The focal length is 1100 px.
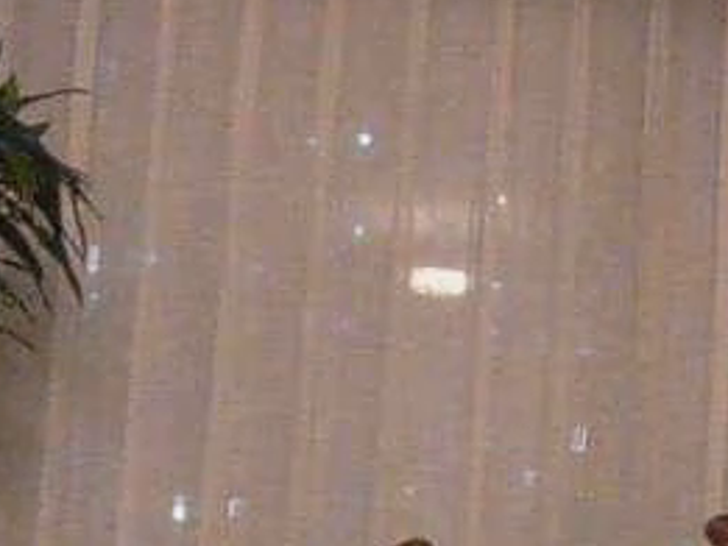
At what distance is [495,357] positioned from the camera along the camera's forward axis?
2.556 m

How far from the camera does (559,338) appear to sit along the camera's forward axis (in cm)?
256.1

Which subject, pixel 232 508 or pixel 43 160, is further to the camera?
pixel 232 508

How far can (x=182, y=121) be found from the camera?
105.71 inches

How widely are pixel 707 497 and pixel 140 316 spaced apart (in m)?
1.382

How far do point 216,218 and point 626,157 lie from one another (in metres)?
0.973

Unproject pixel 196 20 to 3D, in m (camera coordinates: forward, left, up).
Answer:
(2.728, 0.378, 0.574)

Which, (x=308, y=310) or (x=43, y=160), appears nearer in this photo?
(x=43, y=160)

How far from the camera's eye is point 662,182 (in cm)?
262.3

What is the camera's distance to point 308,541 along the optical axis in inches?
98.43

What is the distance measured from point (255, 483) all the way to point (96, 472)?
1.178 feet

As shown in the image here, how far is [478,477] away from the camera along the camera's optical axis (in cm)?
251.1

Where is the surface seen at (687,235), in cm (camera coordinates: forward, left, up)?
(259.7, -77.2, 9.0)

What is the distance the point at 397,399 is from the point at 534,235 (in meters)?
0.503

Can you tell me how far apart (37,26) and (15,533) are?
116.5cm

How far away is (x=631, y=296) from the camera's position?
8.440 feet

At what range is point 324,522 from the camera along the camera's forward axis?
250.6 cm

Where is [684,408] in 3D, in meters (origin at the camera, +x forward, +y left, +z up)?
(2.525, -0.757, -0.316)

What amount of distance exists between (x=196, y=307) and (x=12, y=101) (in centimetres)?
77.8

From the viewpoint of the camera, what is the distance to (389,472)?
252.0 centimetres
